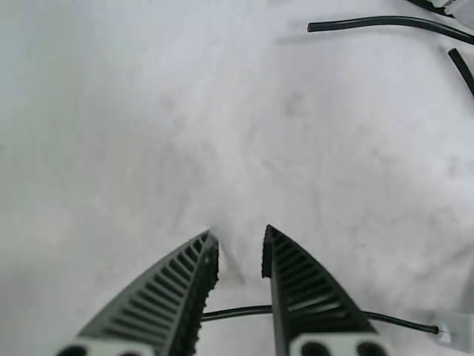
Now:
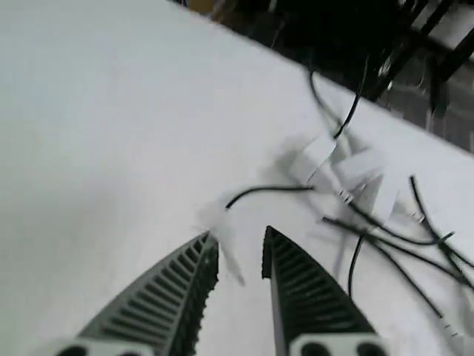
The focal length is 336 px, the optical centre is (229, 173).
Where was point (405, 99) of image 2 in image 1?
out of view
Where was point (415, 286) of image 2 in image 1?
out of view
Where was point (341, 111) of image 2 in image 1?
out of view
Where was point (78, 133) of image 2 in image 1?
out of view
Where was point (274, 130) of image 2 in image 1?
out of view
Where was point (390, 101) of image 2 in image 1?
out of view
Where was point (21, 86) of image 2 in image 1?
out of view
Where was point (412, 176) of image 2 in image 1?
out of view
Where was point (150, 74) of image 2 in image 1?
out of view
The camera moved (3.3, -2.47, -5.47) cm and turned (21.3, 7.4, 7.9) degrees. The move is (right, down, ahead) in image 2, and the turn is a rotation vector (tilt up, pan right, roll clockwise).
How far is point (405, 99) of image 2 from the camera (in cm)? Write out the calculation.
Same point in image 1: out of view, so can't triangulate
Estimated depth ≈ 153.9 cm
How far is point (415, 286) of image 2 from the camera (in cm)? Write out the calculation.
Same point in image 1: out of view, so can't triangulate
Estimated depth ≈ 29.4 cm
